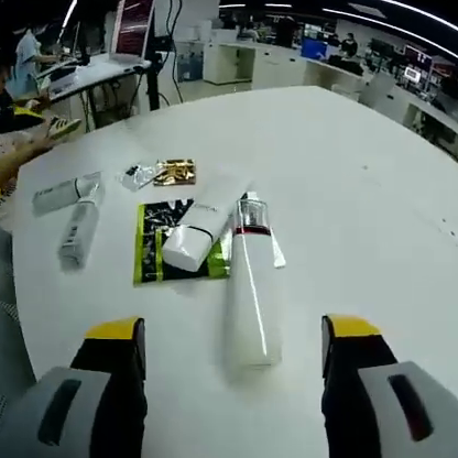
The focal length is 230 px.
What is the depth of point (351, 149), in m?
0.46
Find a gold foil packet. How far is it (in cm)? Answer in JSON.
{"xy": [181, 171], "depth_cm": 35.4}
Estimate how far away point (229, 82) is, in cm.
339.9
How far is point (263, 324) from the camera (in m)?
0.16
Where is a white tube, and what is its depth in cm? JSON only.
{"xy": [253, 295], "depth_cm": 17.3}
